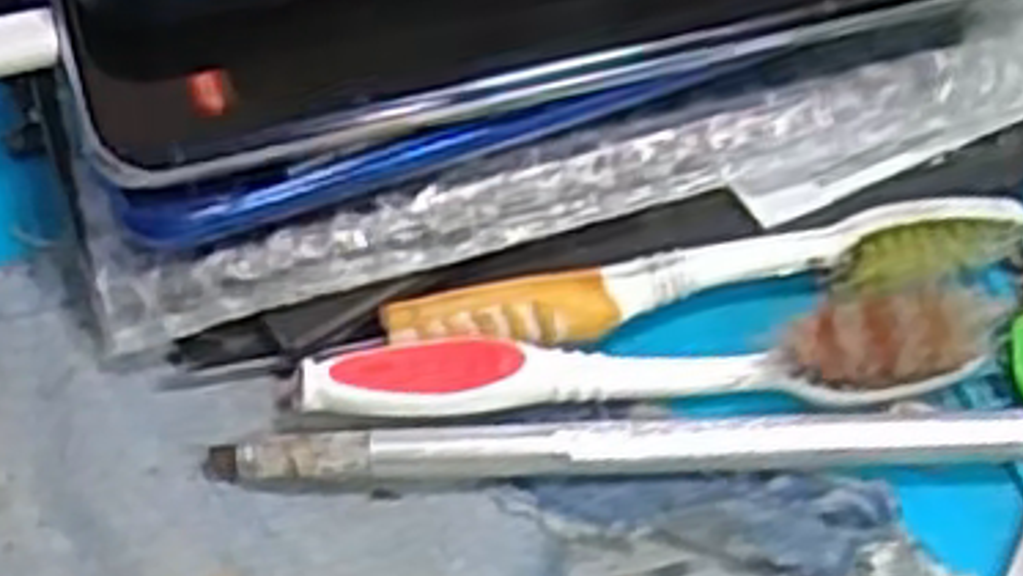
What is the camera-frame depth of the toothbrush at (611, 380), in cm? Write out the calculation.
Opposite edges: (320, 420), (981, 354)
Real span parallel to the image plane ~ 10.4 cm
Span in pixels = sqrt((981 - 320)**2 + (420 - 354)**2) = 664 px
Focal length ~ 1610 px
Depth = focal length * real span / span in pixels = 1610 * 10.4 / 664 = 25.2 cm
